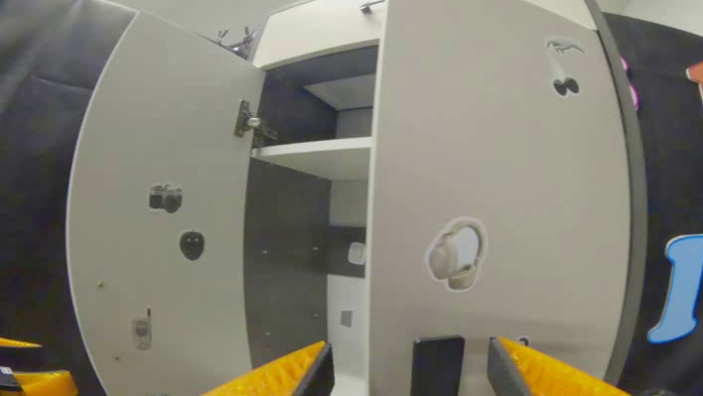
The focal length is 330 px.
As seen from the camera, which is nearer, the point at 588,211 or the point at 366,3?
the point at 588,211

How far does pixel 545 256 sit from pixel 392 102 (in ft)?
0.589

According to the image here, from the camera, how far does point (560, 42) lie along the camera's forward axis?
23.7 centimetres

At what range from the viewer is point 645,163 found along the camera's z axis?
472 millimetres

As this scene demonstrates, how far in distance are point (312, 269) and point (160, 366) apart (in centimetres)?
38.5

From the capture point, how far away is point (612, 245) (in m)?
0.225

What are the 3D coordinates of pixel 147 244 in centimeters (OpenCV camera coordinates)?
(-24.6, 5.7, 32.2)

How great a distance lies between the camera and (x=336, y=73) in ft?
1.656

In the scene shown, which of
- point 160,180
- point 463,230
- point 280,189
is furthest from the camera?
point 280,189

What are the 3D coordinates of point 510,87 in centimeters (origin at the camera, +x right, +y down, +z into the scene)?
(12.6, -10.5, 22.3)

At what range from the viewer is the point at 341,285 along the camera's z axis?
26.28 inches

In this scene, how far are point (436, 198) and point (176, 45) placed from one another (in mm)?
390

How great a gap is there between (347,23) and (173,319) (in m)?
0.526

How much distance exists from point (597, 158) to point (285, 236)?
0.501 meters

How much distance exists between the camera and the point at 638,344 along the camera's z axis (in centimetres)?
45.9

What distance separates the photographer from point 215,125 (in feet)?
1.378

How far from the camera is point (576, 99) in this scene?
0.763ft

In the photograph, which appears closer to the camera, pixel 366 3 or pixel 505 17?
pixel 505 17

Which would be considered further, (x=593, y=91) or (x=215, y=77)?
(x=215, y=77)

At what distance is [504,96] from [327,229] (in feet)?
1.740

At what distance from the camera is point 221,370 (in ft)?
1.275

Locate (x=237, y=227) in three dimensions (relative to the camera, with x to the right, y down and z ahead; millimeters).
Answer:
(-175, 49, 465)

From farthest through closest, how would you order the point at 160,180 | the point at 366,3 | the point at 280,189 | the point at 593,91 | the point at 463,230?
1. the point at 280,189
2. the point at 366,3
3. the point at 160,180
4. the point at 593,91
5. the point at 463,230
